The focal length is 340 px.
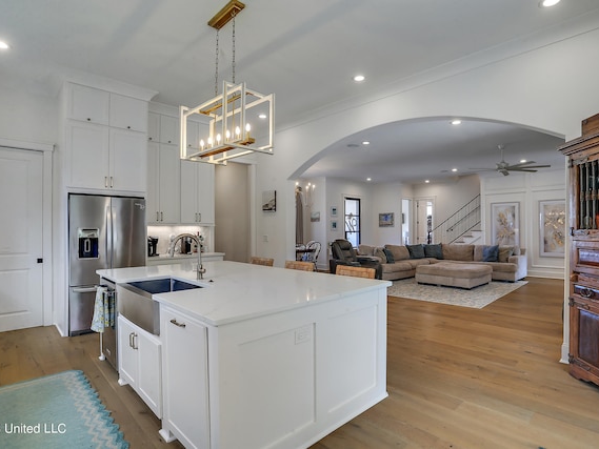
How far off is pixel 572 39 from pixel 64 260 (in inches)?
225

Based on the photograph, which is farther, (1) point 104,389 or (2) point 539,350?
(2) point 539,350

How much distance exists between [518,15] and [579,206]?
5.53ft

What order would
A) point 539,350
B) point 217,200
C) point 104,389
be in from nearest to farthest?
point 104,389
point 539,350
point 217,200

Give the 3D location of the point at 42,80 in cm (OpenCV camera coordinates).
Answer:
(-306, -172, 415)

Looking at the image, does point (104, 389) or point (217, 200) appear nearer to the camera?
point (104, 389)

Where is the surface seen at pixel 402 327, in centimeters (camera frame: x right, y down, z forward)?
(133, 133, 432)

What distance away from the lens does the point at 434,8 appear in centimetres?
272

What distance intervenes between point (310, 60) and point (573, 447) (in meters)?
3.78

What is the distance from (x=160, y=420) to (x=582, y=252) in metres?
3.45

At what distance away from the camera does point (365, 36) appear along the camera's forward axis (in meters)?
3.14

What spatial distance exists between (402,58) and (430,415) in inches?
131

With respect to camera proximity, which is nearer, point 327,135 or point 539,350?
point 539,350

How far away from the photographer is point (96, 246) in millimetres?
4226

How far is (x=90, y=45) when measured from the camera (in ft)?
11.1

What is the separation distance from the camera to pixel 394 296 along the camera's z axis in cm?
636

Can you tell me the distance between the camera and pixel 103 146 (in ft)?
14.1

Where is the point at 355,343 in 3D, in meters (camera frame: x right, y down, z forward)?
(0.37, 0.79, 2.24)

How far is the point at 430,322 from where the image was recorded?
454 cm

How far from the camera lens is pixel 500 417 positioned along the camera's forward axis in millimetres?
2229

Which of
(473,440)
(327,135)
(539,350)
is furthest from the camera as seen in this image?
(327,135)

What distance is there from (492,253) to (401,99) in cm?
606

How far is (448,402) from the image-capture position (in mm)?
2441
